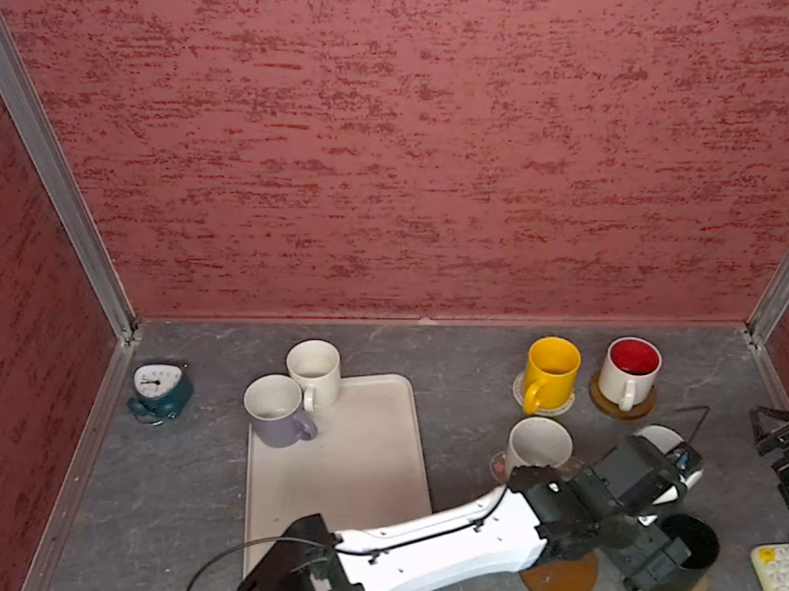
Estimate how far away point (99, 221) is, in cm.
110.6
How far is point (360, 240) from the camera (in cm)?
112.5
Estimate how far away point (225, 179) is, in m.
1.038
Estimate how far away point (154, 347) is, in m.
1.220
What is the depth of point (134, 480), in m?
1.042
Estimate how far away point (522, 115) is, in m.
0.943
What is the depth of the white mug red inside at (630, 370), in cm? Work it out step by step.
True size ≈ 12.3 cm
Edge pixels: (618, 404), (641, 335)
Size in pixels = √((641 - 618)² + (404 - 335)²) = 73 px
Focal length ≈ 670 px
Depth = focal length · true size / size in pixels = 670 · 12.3 / 73 = 112.9 cm
